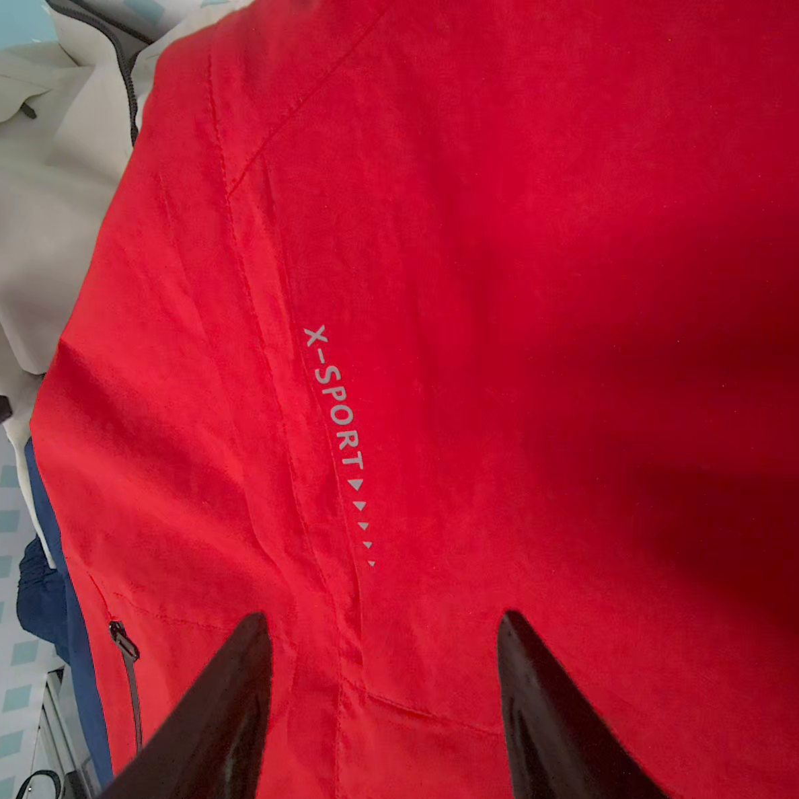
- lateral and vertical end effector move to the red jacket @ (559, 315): 46 mm right, 50 mm up
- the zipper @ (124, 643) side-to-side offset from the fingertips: 142 mm left
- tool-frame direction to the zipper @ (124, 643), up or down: down
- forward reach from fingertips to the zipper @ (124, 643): 98 mm
